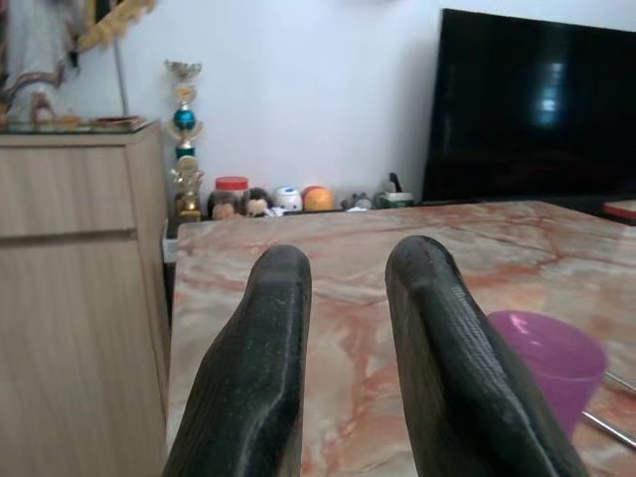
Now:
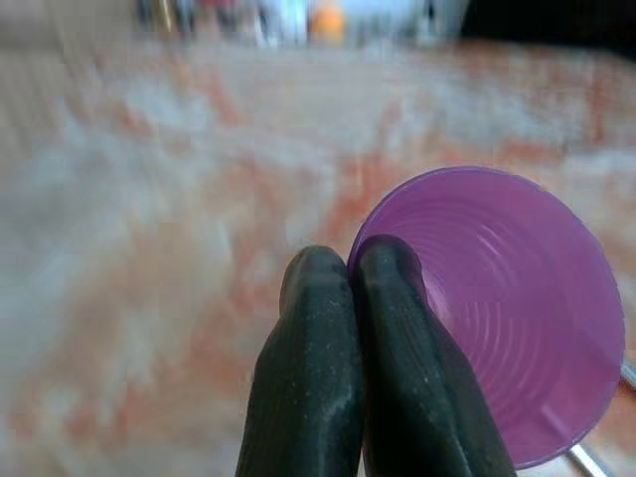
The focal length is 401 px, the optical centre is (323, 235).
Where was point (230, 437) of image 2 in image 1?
[405, 460]
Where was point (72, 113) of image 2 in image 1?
[183, 281]
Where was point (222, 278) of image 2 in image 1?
[349, 371]
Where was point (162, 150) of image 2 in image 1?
hidden
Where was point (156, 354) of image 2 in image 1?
[331, 420]
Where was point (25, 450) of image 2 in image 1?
out of view
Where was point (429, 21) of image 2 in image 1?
[396, 189]
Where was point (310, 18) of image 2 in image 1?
[304, 196]
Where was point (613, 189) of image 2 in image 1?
[582, 286]
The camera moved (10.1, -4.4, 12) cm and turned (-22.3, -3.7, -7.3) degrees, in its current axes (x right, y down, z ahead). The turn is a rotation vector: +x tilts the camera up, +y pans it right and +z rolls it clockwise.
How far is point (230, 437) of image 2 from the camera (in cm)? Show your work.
Match in image 1: (405, 460)
Lens distortion: small
Corrected for the turn = (405, 460) rotated by (22.3, 3.7, 7.3) degrees = (404, 295)
Shift in x = 404 − 230 = 174 px
Pixels from centre = 404 − 323 = 81 px
Depth = (focal length × move right − pixels from centre × move ahead) / shift = (401 × 10.1 − 81 × 12) / 174 = (4050.1 − 972) / 174 = 3078.1 / 174 = 17.7 cm
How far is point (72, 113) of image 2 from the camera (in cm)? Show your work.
Match in image 1: (183, 281)
Lens distortion: small
Corrected for the turn = (183, 281) rotated by (22.3, 3.7, 7.3) degrees = (212, 106)
Shift in x = 212 − 72 = 140 px
Pixels from centre = 212 − 323 = -111 px
Depth = (focal length × move right − pixels from centre × move ahead) / shift = (401 × 10.1 − (-111) × 12) / 140 = (4050.1 − (-1332)) / 140 = 5382.1 / 140 = 38.4 cm
